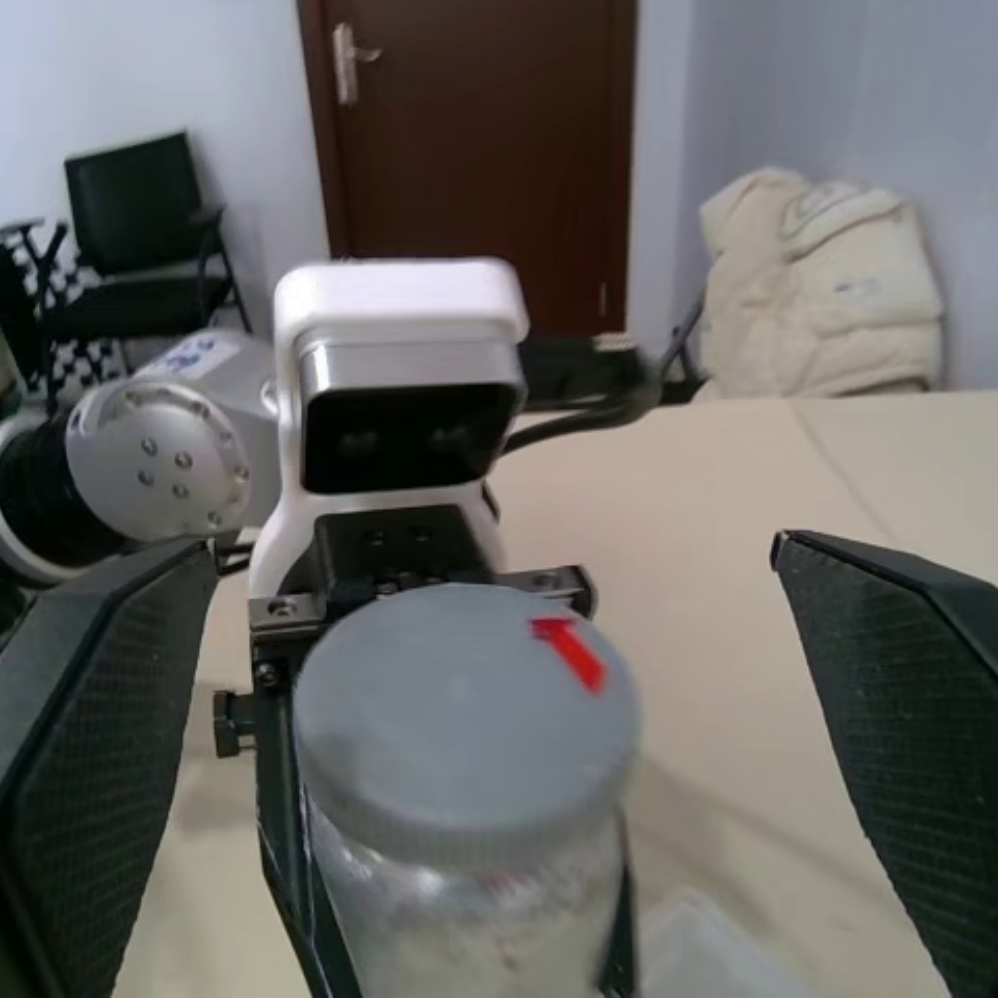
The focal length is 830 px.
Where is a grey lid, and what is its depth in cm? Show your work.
Position in the image: (456, 747)
Endpoints: (296, 726), (637, 726)
Size in the image = 637 − 296 = 341 px
Physical size ≈ 4.2 cm
Depth = focal length × physical size / size in the image = 830 × 4.2 / 341 = 10.2 cm
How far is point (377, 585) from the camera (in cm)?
17.0
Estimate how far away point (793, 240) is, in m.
1.067
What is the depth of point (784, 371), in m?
1.016
